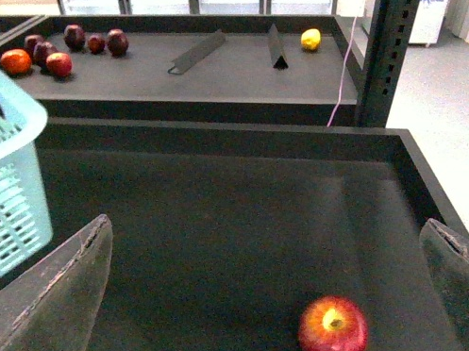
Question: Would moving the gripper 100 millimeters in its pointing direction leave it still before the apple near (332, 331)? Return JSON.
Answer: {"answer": true}

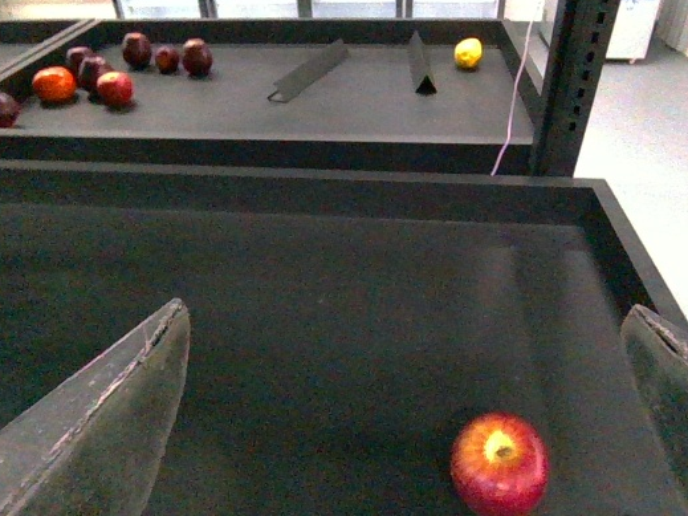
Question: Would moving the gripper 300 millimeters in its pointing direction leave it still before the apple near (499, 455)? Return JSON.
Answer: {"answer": false}

